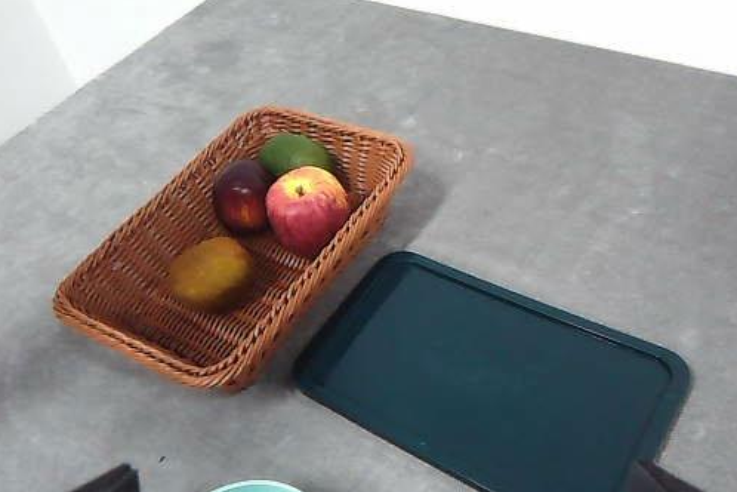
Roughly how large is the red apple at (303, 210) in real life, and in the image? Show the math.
Physical span ≈ 6.9 cm
Edge pixels: (278, 236), (335, 178)
Span in pixels = √((335 − 278)² + (236 − 178)²) = 81 px
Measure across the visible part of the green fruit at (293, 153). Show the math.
Physical span ≈ 6.3 cm
Edge pixels: (259, 156), (325, 151)
Span in pixels = √((325 − 259)² + (156 − 151)²) = 66 px
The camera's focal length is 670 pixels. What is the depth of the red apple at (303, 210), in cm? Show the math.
Distance from the camera = focal length × physical span ÷ span in pixels = 670 × 6.9 ÷ 81 = 57.1 cm
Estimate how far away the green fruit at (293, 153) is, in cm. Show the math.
Distance from the camera = focal length × physical span ÷ span in pixels = 670 × 6.3 ÷ 66 = 64.0 cm
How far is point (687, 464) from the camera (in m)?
0.445
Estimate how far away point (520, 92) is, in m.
0.718
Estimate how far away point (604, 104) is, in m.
0.686
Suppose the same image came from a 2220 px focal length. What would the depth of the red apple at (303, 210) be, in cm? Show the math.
Distance from the camera = focal length × physical span ÷ span in pixels = 2220 × 6.9 ÷ 81 = 189.1 cm
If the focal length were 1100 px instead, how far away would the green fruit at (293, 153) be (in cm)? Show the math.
Distance from the camera = focal length × physical span ÷ span in pixels = 1100 × 6.3 ÷ 66 = 105.0 cm
